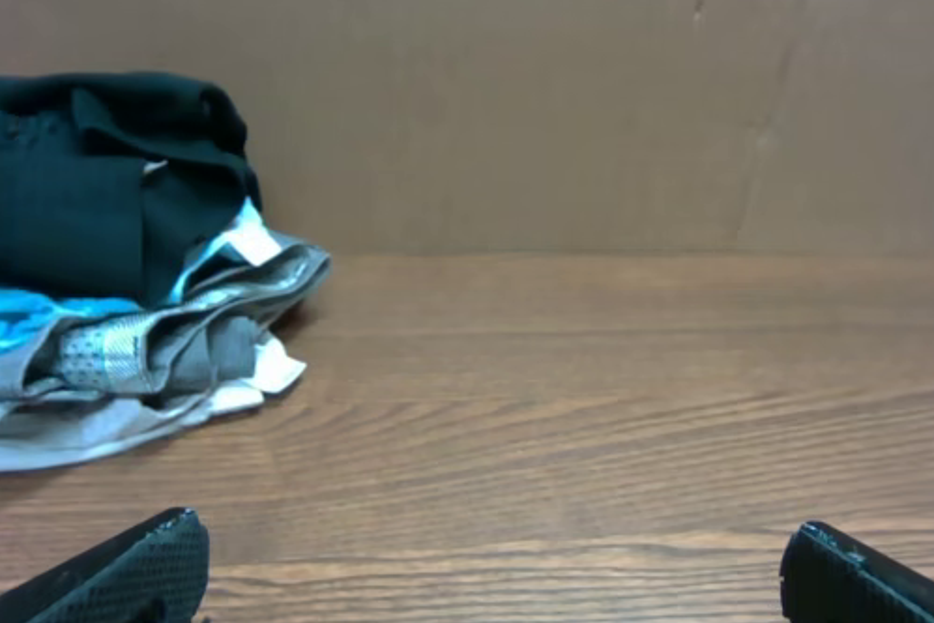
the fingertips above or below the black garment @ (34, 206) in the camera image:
below
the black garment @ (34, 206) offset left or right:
left: 22.8 centimetres
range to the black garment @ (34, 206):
29.5 centimetres
